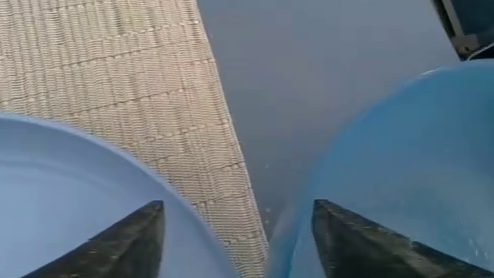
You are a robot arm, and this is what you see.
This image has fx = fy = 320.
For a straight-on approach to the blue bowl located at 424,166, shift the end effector 78 millimeters to the right and 7 millimeters up.
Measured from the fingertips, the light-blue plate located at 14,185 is 98 millimeters away.
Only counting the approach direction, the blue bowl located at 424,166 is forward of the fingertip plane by 30 millimeters.
